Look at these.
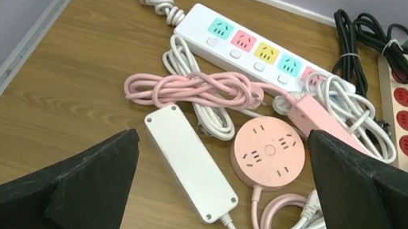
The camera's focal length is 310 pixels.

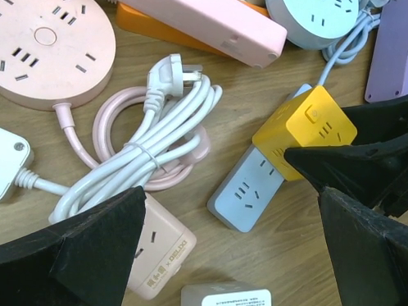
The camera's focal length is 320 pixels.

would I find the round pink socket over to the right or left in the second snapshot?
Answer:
left
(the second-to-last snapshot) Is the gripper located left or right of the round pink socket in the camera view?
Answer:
left
